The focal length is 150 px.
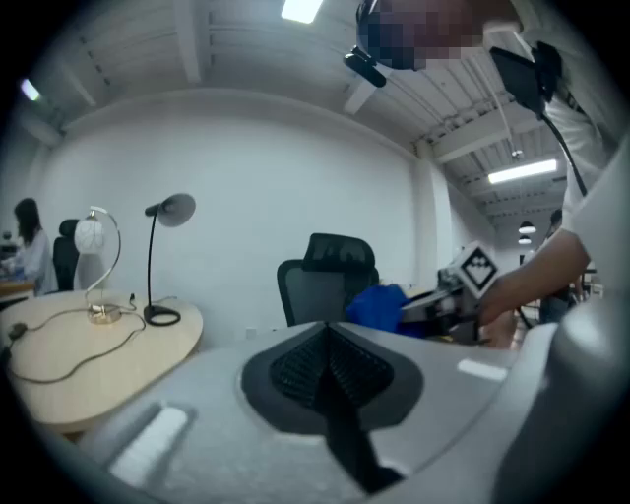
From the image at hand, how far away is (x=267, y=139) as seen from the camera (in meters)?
1.052

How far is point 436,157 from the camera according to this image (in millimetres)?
1757

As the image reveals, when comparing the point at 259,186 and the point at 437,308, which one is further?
the point at 259,186

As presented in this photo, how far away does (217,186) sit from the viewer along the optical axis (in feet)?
2.994

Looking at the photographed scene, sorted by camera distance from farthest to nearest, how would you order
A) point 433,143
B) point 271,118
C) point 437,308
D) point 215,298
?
point 433,143
point 271,118
point 215,298
point 437,308

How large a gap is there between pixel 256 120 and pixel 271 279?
137.7 cm

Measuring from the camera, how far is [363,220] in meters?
1.399

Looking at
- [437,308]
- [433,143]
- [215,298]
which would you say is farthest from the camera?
[433,143]

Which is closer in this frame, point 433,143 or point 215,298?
point 215,298

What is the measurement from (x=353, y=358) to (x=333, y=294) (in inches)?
19.46

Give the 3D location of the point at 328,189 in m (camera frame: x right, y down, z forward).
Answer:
(0.098, -0.548, 1.258)

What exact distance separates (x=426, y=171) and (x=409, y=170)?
275mm

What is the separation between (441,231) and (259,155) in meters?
2.310

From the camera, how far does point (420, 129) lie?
1.568 m

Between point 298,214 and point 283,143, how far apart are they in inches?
26.02

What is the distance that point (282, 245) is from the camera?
3.579 ft

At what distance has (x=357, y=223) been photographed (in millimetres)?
1369

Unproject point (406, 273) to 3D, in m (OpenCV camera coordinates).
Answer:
(1.084, 0.270, 1.647)

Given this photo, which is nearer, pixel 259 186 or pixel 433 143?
pixel 259 186

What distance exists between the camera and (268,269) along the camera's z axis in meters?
1.042

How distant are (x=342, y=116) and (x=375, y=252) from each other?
149.3cm

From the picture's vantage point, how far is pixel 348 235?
4.345ft

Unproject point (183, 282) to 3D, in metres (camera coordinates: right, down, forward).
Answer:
(-0.913, 0.212, 0.802)
